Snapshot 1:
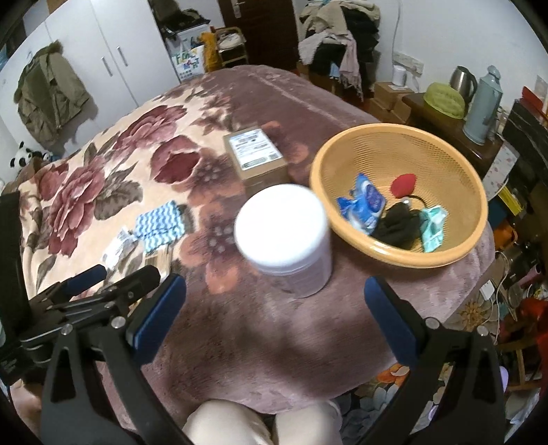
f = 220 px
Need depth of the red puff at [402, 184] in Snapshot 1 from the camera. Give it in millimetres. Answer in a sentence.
I'd say 340 mm.
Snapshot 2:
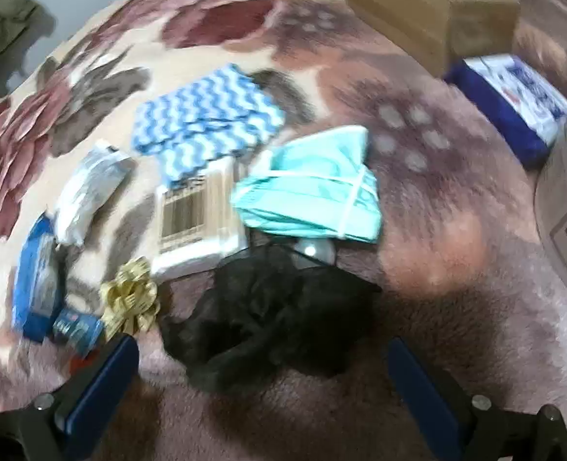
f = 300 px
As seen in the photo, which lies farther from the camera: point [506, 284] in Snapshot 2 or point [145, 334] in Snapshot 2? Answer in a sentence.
Point [145, 334] in Snapshot 2 lies farther out.
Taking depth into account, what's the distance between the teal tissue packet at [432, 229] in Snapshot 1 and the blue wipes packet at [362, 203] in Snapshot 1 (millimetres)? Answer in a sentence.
I get 125 mm.
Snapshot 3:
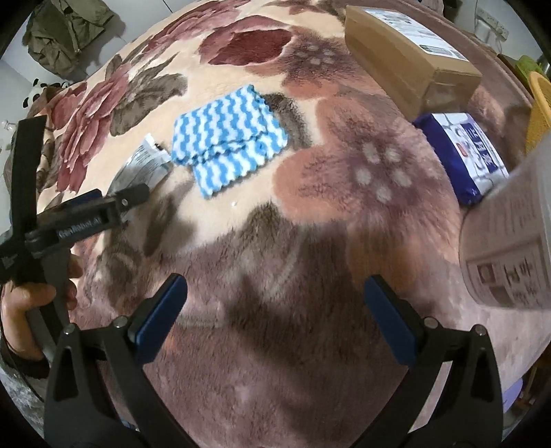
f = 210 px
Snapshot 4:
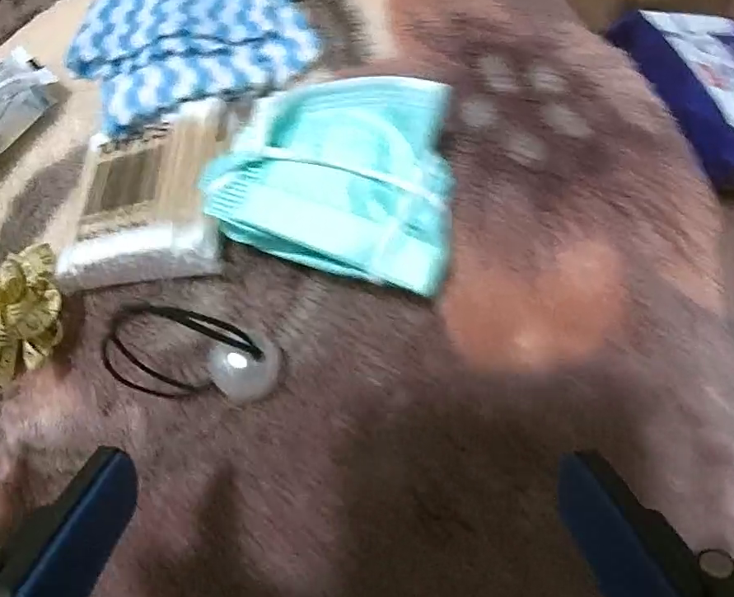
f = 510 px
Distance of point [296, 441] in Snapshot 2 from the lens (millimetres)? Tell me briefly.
Depth: 128 mm.
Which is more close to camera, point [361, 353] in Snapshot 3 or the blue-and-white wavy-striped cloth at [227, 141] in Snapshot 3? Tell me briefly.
Should be point [361, 353] in Snapshot 3.
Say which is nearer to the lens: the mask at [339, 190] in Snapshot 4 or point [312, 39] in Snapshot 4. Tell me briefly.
Looks like the mask at [339, 190] in Snapshot 4.
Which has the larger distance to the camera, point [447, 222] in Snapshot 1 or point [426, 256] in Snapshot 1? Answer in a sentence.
That's point [447, 222] in Snapshot 1.
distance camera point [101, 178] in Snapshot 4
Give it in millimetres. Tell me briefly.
Roughly 182 mm from the viewpoint.
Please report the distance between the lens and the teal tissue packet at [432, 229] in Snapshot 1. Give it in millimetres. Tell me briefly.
Approximately 263 mm.
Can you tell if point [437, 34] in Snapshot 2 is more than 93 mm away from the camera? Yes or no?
Yes
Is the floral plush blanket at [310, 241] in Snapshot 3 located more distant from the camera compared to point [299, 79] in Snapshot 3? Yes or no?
No
